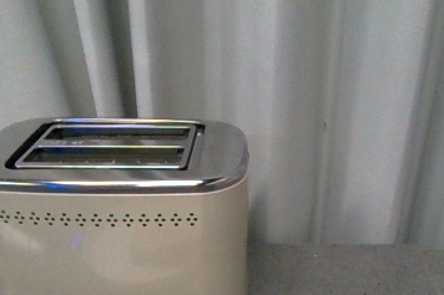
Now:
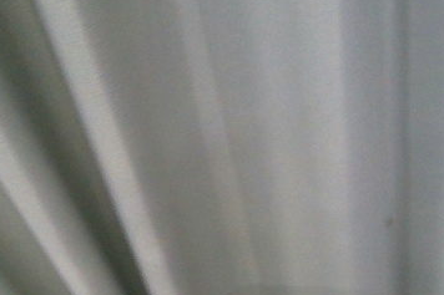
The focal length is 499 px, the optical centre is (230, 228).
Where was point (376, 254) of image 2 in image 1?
[295, 119]
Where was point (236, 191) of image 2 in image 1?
[213, 45]
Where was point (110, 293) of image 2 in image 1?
[109, 75]
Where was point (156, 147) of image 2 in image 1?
out of view
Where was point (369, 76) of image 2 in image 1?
out of view
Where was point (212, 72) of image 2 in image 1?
out of view
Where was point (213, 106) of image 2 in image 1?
out of view
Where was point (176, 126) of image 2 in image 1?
out of view
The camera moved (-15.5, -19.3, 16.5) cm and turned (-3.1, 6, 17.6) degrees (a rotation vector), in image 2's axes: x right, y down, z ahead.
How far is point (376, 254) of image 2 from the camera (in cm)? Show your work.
Same point in image 1: (295, 119)
Lens distortion: small
With the camera's turn undone = (295, 119) rotated by (3.1, -6, -17.6) degrees = (203, 85)
Disparity in x = 203 - 376 = -173 px
Pixels from centre = 203 - 230 = -27 px
Depth = (focal length * move right - pixels from centre * move ahead) / disparity = (499 * (-15.5) - (-27) * 16.5) / (-173) = (-7734.5 - (-445.5)) / (-173) = -7289 / (-173) = 42.1 cm
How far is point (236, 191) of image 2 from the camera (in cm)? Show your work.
Same point in image 1: (213, 45)
Lens distortion: small
With the camera's turn undone = (213, 45) rotated by (3.1, -6, -17.6) degrees = (99, 34)
Disparity in y = 34 - 191 = -157 px
Pixels from centre = 34 - 228 = -194 px
Depth = (focal length * move down - pixels from centre * move ahead) / disparity = (499 * (-19.3) - (-194) * 16.5) / (-157) = (-9630.7 - (-3201)) / (-157) = -6429.7 / (-157) = 41.0 cm
